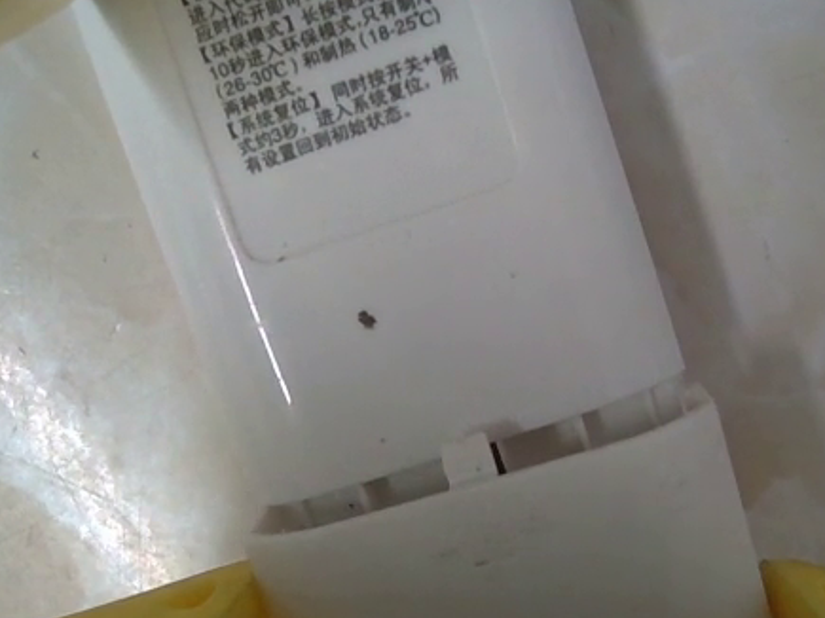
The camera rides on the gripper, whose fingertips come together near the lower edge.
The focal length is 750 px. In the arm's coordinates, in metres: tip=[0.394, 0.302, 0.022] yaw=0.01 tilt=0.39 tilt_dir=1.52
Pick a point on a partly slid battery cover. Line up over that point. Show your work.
Partly slid battery cover: pixel (516, 575)
Where the gripper would land: (521, 598)
Offset right in the image ≈ -0.001 m
Offset up in the image ≈ 0.007 m
Image right, in the arm's axes = (cos(yaw), sin(yaw)) = (cos(0.01), sin(0.01)) = (1.000, 0.010)
Image up, in the arm's axes = (-sin(yaw), cos(yaw)) = (-0.010, 1.000)
Move = offset right · image right + offset up · image up = -0.001 · (1.000, 0.010) + 0.007 · (-0.010, 1.000) = (-0.001, 0.007) m
Goal = tip + move = (0.394, 0.302) + (-0.001, 0.007) = (0.393, 0.309) m
Length of the move = √((-0.001)² + 0.007²) = 0.007 m
Already lined up (within 0.02 m)? 0.007 < 0.02, so yes
